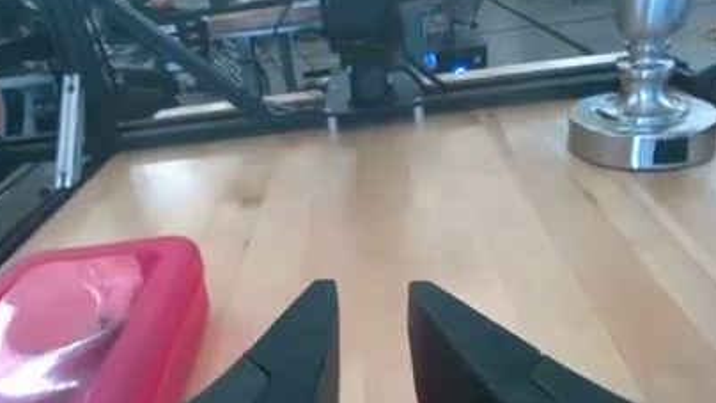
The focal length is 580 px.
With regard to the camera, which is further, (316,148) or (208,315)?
(316,148)

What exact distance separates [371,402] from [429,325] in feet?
0.757

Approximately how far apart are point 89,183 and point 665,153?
597 mm

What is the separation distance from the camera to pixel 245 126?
0.738m

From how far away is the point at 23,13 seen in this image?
2.338 feet

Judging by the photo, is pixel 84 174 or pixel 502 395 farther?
pixel 84 174

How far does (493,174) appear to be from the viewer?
1.803 feet

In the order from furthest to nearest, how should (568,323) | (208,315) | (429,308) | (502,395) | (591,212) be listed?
(591,212) → (208,315) → (568,323) → (429,308) → (502,395)

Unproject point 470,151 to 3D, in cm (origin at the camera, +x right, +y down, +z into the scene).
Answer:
(11.5, -5.1, 60.7)

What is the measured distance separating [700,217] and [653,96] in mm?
143

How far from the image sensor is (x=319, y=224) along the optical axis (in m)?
0.499

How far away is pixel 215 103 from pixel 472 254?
491mm

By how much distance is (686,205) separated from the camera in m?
0.459

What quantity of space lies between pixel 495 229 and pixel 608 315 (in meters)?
0.122

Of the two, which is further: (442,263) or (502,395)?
(442,263)

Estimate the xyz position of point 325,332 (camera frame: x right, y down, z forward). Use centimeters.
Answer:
(-0.5, 1.8, 7.9)

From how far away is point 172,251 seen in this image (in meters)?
0.359

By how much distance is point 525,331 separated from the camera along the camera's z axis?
0.346 metres

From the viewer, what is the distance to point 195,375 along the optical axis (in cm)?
33.8

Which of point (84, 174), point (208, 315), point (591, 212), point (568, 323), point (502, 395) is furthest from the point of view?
point (84, 174)

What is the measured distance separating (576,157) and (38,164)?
2.070 ft

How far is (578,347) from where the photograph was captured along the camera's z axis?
329 millimetres

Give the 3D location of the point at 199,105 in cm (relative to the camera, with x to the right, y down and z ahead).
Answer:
(-22.1, -13.2, 79.2)
